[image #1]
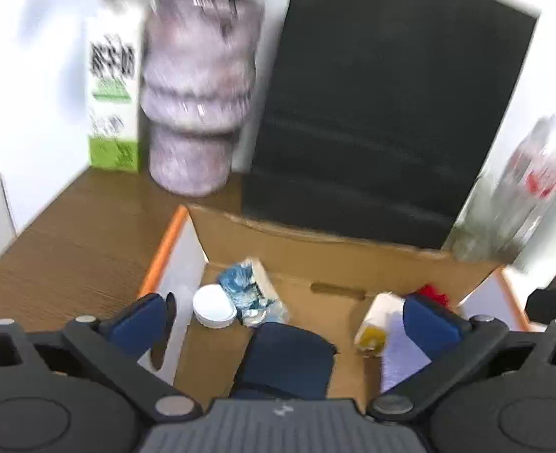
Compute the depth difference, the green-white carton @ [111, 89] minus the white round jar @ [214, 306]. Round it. 3 in
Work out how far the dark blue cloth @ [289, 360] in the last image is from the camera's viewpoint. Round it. 11 in
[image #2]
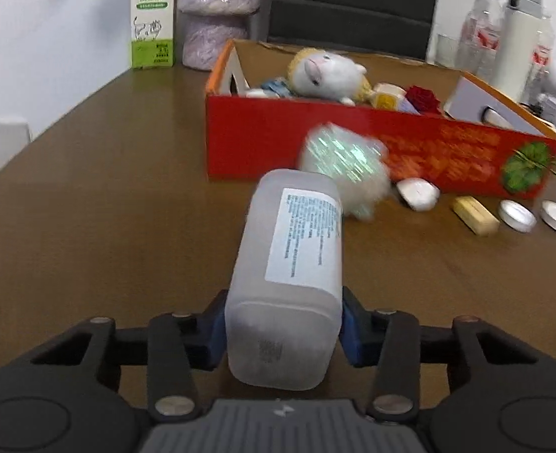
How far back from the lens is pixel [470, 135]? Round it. 10 in
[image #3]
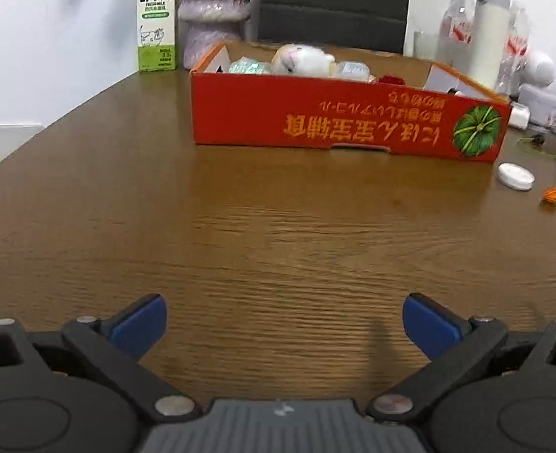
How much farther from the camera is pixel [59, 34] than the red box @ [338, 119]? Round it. 14 in
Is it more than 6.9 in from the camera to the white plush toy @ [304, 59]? Yes
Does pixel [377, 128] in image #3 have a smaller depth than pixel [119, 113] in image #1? Yes
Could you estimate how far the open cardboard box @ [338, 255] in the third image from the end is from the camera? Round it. 14 in
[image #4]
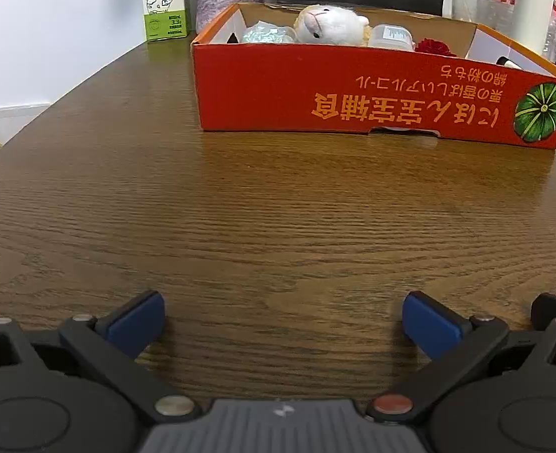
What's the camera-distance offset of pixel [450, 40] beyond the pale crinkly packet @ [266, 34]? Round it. 4 in
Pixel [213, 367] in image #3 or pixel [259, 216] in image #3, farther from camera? Pixel [259, 216] in image #3
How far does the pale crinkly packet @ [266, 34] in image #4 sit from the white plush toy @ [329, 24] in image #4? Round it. 2 in
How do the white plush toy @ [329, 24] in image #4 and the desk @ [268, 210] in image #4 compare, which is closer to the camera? The desk
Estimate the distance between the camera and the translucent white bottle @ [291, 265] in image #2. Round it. 5 in
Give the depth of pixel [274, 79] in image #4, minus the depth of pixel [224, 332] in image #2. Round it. 5 in
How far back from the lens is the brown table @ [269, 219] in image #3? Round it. 10 in
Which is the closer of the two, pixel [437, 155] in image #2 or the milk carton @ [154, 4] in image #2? Pixel [437, 155] in image #2
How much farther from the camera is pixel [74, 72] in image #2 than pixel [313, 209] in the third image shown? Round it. 15 in
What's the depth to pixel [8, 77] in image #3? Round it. 29 in
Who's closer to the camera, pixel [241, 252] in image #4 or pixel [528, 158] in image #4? Pixel [241, 252] in image #4
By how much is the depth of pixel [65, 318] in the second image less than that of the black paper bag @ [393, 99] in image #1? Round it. 7 in
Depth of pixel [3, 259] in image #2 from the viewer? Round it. 8 in
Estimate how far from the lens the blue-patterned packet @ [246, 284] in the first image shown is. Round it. 13 in
